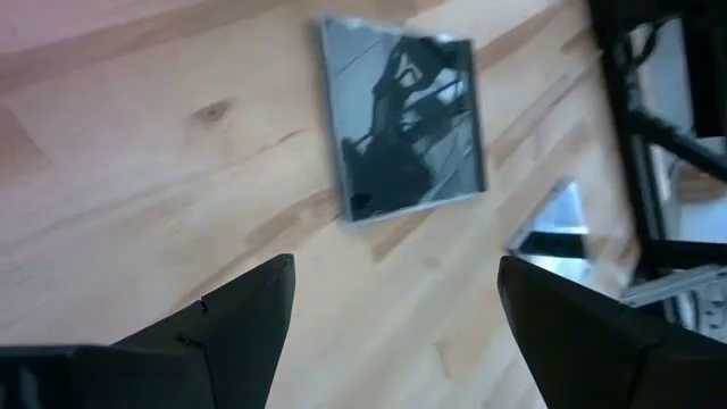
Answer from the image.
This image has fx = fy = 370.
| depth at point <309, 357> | 21.4 centimetres |
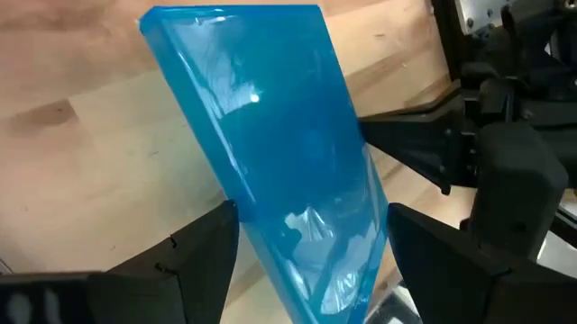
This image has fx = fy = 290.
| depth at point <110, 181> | 13.2 centimetres |
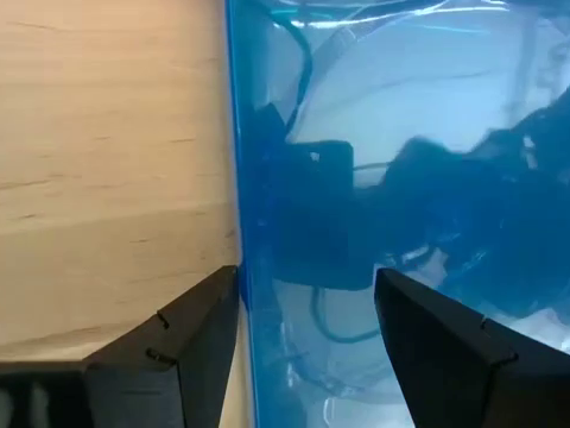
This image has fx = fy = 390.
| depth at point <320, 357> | 12.6 centimetres |
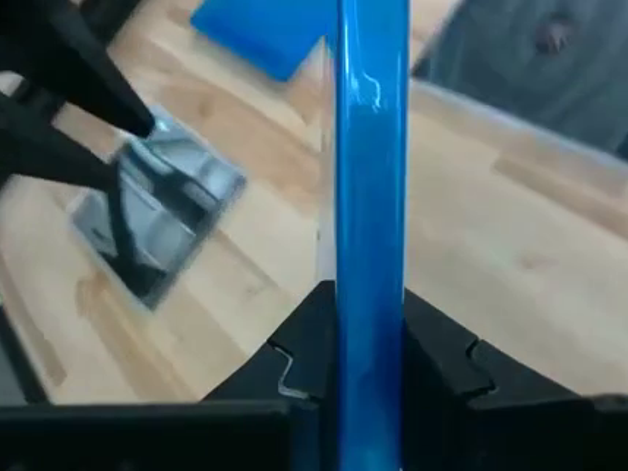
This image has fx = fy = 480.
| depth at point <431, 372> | 7.1 centimetres |
